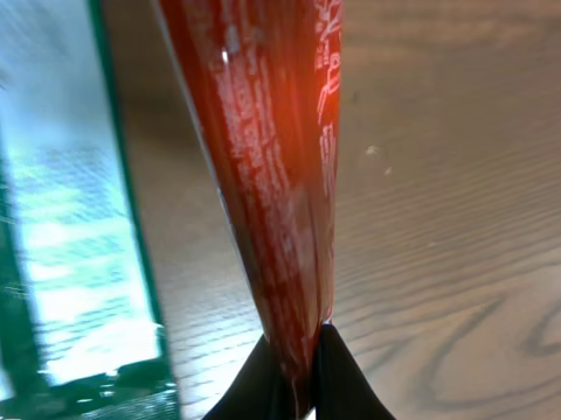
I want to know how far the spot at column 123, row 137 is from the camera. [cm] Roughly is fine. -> 21 centimeters
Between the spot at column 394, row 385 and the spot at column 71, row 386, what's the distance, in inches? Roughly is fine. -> 8 inches
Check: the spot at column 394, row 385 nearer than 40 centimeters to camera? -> Yes
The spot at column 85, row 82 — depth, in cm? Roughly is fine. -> 19 centimeters
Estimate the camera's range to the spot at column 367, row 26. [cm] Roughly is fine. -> 23 centimeters
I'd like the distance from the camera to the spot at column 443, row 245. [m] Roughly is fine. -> 0.25 meters
